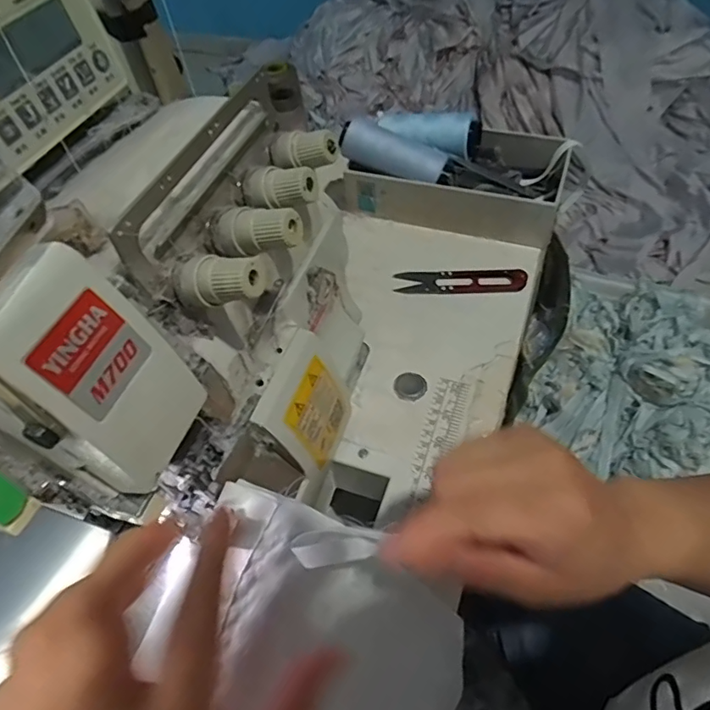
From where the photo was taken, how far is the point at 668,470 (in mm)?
743

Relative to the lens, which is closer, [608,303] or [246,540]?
[246,540]

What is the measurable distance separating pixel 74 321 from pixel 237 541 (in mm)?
128

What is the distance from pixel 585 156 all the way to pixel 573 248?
36.8cm

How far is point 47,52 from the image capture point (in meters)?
0.25

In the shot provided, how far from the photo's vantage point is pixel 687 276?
5.515 ft

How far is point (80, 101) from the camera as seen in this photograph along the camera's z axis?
267 mm

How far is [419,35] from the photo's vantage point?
1.90 m

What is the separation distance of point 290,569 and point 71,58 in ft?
0.89

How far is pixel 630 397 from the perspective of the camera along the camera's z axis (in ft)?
2.63

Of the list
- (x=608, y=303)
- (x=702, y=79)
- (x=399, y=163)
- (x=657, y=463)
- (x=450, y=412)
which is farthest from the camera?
(x=702, y=79)

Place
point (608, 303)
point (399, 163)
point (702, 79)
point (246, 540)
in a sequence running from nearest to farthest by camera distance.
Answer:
point (246, 540)
point (399, 163)
point (608, 303)
point (702, 79)

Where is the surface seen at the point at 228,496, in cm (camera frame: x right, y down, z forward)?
(-6.2, 6.9, 25.3)

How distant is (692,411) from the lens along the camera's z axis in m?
0.77

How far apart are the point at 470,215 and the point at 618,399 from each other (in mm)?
463

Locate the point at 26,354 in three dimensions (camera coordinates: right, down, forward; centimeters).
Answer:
(-9.8, 0.0, 15.5)

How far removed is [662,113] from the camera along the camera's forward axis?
6.725ft

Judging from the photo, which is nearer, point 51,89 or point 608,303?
point 51,89

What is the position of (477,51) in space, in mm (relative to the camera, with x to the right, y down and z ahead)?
(431, -1068, 1835)

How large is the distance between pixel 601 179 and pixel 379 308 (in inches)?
67.41

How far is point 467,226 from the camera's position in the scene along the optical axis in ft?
1.70

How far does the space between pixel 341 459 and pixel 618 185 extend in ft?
6.10

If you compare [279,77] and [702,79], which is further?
[702,79]
